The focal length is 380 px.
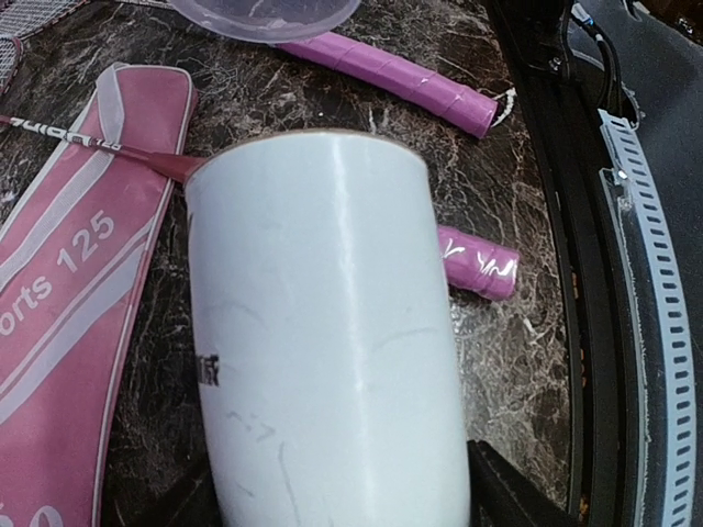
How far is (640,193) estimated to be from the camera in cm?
23.0

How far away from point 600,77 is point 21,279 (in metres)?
0.500

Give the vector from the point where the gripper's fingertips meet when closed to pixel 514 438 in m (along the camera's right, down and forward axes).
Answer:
(0.087, 0.037, 0.076)

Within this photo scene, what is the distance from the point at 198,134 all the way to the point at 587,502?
1.083 feet

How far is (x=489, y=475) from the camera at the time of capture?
69 millimetres

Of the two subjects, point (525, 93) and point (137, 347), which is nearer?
point (137, 347)

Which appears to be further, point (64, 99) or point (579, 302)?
point (64, 99)

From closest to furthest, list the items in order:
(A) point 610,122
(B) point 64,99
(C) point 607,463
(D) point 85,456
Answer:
(D) point 85,456 < (C) point 607,463 < (B) point 64,99 < (A) point 610,122

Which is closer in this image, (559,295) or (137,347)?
(137,347)

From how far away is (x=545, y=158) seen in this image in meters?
0.235

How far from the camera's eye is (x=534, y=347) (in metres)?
0.186

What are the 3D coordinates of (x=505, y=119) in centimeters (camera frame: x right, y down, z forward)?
(11.9, -10.6, 24.4)

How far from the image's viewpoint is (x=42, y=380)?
15.1 cm

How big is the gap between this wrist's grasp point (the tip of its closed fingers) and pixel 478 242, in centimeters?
12.5

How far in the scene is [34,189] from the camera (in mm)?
188

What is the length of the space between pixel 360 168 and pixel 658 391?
0.255 metres

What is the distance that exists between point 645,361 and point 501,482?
201 millimetres

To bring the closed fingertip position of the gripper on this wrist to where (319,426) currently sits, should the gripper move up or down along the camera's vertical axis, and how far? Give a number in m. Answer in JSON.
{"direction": "up", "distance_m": 0.030}

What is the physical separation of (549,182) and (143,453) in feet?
0.964

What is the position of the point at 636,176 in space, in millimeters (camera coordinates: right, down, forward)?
(240, -72, 236)

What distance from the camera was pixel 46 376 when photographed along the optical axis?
15.3 cm

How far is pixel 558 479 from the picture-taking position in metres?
0.160

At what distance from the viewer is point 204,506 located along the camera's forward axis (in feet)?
0.205

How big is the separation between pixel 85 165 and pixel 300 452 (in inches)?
9.16

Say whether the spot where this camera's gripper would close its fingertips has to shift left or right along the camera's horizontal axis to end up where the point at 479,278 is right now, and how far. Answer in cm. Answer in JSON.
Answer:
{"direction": "right", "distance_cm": 6.3}

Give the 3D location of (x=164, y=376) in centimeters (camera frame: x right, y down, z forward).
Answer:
(-8.9, 5.5, 16.9)

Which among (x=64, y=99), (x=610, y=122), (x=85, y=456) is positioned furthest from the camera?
(x=610, y=122)
